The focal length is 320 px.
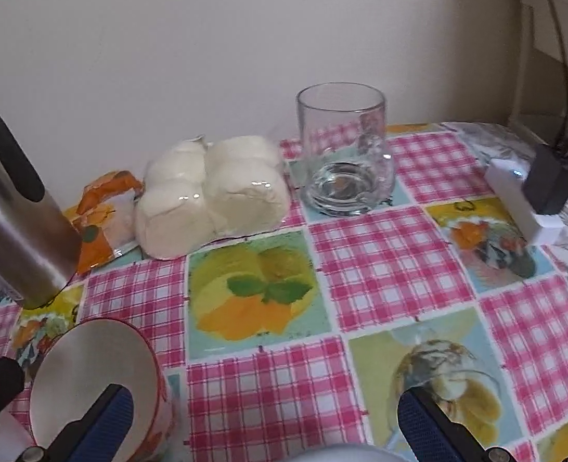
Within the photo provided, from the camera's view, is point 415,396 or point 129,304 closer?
point 415,396

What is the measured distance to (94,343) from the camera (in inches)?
7.27

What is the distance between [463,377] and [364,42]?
416mm

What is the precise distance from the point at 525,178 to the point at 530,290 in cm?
12.2

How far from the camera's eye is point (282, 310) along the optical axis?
24.7 cm

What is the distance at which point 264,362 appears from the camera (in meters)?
0.22

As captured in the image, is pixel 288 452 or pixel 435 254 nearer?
pixel 288 452

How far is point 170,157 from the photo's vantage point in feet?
1.02

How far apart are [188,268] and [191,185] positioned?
0.257ft

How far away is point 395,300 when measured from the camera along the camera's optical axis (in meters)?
0.24

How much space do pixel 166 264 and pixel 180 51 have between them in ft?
0.89

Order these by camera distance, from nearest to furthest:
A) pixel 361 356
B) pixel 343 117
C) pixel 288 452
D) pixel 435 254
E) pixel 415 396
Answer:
pixel 415 396 < pixel 288 452 < pixel 361 356 < pixel 343 117 < pixel 435 254

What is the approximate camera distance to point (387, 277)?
25.7 cm

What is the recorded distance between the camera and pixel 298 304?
24.9 cm

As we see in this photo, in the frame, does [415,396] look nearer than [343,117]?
Yes

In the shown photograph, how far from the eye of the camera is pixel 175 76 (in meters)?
0.37

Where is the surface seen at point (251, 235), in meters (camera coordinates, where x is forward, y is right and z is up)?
(0.311, -0.031, -0.004)

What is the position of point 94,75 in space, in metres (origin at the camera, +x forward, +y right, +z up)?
(0.335, -0.240, 0.221)

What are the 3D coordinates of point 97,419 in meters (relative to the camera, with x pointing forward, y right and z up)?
(0.071, -0.056, -0.054)

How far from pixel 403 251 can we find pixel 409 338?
0.280ft

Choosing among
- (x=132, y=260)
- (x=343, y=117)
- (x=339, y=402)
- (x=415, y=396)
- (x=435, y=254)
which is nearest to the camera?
(x=415, y=396)

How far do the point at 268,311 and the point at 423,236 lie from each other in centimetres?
16.2

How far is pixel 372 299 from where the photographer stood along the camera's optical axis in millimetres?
244
